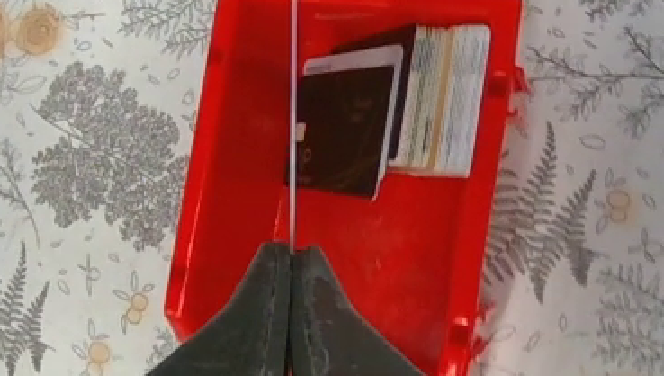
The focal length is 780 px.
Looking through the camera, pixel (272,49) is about 34 cm away.
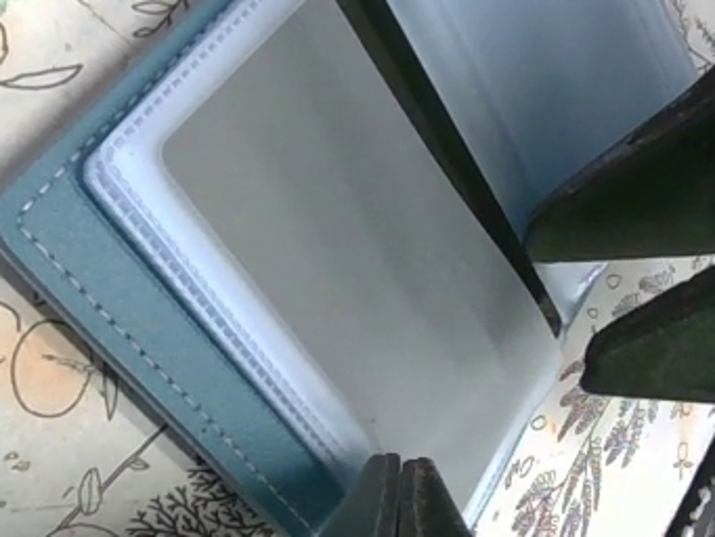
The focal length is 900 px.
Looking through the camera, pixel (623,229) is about 18 cm away.
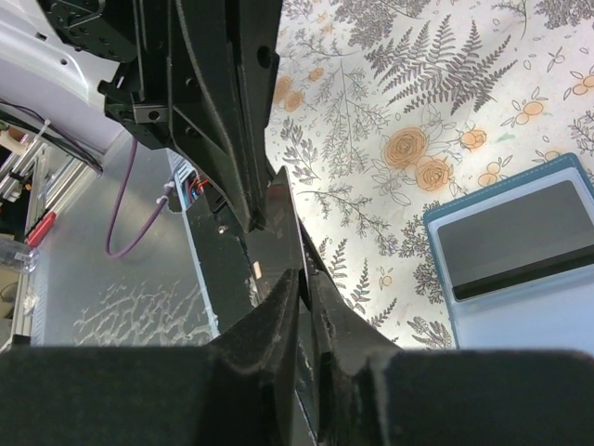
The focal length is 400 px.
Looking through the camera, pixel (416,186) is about 32 cm away.
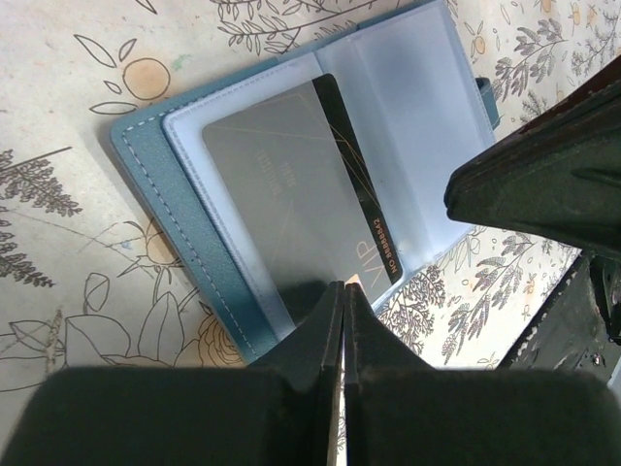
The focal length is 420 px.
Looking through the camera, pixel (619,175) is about 10 cm away.
